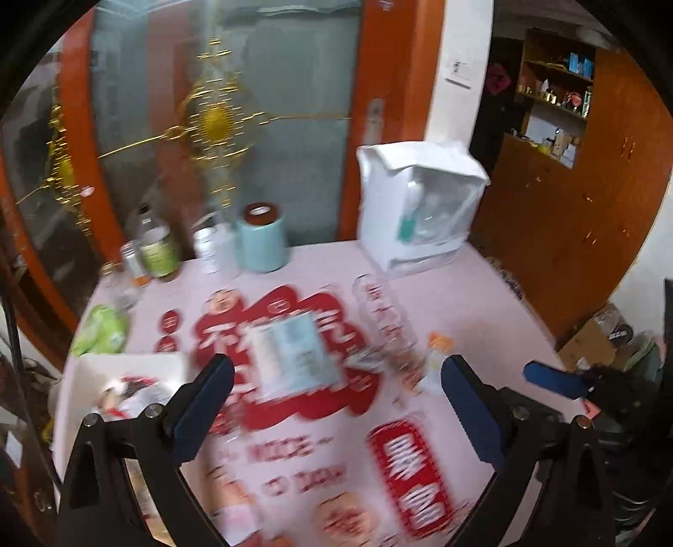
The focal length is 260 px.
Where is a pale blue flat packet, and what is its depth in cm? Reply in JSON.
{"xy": [290, 358], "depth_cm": 40.6}
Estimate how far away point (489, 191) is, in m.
1.82
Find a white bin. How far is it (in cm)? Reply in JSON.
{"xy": [126, 363], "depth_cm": 30.9}
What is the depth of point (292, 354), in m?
0.41
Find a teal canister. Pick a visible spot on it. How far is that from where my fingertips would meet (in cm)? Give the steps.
Where the fingertips would meet: pixel (334, 353), depth ≈ 13.1 cm
Teal canister: pixel (261, 240), depth ≈ 51.9 cm
Forward = object depth − fingertip depth = 51.9 − 13.1 = 38.8 cm
Right of the fingertips ≈ -15.2 cm
Down from the fingertips ≈ -12.9 cm
Distance = √(forward² + right² + down²) = √(38.8² + (-15.2)² + (-12.9)²) = 43.6 cm
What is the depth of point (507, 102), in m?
1.57
